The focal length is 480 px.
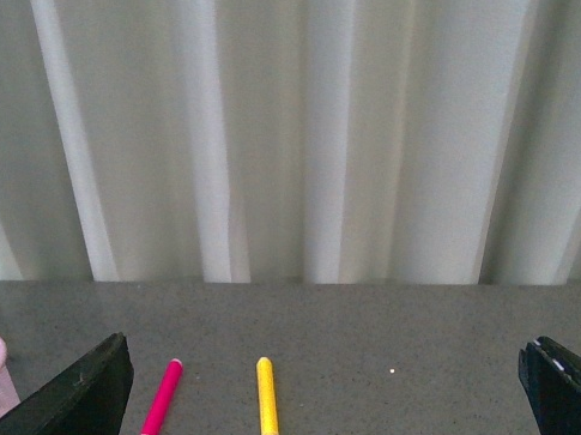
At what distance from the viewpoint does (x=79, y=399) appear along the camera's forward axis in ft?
0.252

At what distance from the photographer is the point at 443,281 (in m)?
0.652

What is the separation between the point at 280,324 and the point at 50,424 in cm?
50.3

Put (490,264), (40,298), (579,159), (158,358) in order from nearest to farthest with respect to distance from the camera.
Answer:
(158,358), (579,159), (40,298), (490,264)

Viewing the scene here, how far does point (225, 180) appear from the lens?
0.568m

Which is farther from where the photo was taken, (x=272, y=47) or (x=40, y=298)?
(x=40, y=298)

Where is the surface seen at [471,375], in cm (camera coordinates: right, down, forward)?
(18.5, 16.2, 48.3)

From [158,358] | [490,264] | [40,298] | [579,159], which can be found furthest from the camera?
[490,264]

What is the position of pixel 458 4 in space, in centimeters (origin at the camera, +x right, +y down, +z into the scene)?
(17.2, -21.9, 50.3)

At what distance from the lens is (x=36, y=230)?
64.6 cm

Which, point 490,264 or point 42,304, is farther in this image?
point 490,264

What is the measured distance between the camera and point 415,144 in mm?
585

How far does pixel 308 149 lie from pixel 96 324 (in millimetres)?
332

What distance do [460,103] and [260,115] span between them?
22.7 cm

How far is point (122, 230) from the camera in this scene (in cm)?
61.7

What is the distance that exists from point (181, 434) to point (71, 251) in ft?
1.225

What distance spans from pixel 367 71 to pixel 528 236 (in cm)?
30.8

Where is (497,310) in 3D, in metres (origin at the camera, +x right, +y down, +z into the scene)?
(0.256, 0.116, 0.589)

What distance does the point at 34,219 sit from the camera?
2.096 ft

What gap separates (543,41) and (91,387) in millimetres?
587

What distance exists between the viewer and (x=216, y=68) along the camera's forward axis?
0.505 meters

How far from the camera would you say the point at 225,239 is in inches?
23.94

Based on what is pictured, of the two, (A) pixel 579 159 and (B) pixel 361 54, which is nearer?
(B) pixel 361 54
